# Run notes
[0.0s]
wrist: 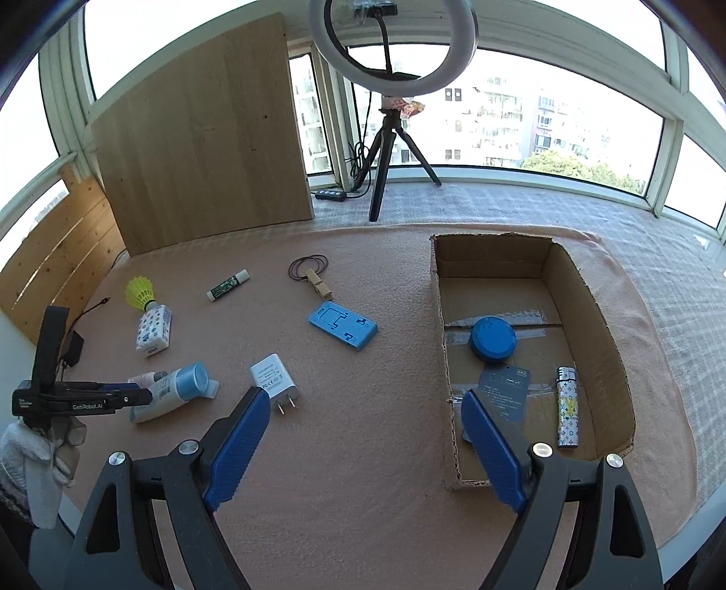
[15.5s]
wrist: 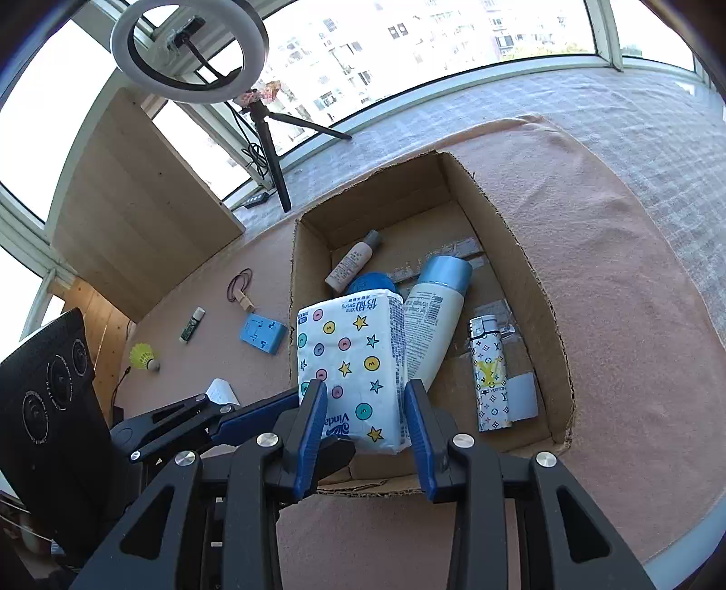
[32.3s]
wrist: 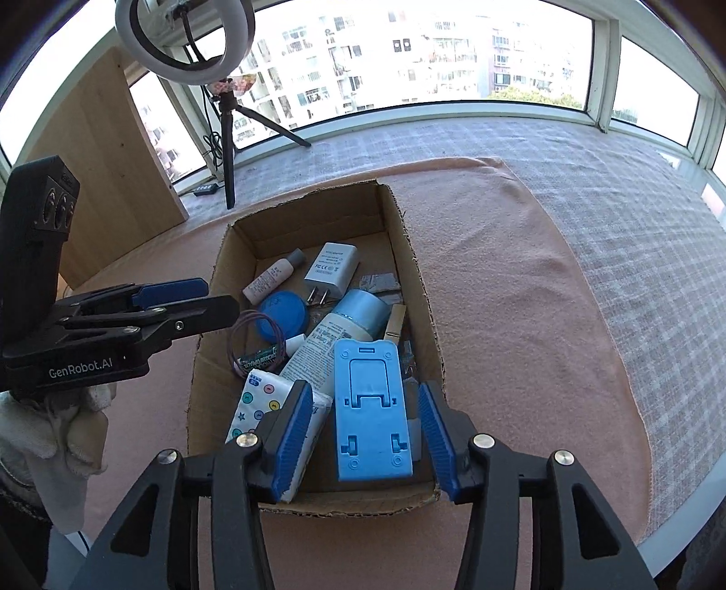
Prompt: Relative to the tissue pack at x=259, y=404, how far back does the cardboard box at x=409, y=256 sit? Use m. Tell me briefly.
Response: Roughly 0.046 m farther from the camera.

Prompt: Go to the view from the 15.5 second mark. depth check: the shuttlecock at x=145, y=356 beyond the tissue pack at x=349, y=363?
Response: Yes.

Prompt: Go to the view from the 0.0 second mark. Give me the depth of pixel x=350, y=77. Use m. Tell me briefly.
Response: About 0.323 m from the camera.

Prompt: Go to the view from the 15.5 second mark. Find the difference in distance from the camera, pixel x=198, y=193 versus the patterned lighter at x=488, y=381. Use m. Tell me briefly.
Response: Close to 0.235 m.

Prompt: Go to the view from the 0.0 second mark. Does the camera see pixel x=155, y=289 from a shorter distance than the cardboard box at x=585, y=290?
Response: No.

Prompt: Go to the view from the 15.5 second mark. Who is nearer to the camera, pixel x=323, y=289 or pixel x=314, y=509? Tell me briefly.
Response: Pixel x=314, y=509, by the look of it.

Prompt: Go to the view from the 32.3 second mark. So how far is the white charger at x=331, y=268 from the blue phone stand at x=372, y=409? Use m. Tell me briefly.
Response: I'd say 0.152 m.

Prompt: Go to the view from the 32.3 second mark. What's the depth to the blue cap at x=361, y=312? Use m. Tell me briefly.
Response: Close to 0.213 m.

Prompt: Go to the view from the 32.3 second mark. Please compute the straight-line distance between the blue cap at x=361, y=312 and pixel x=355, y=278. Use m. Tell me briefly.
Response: My estimate is 0.059 m.

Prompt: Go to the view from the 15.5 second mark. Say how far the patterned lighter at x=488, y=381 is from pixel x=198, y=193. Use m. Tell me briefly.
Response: I get 0.518 m.

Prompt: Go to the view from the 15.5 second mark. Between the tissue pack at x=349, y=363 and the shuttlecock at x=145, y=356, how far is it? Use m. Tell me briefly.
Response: Estimated: 0.553 m.

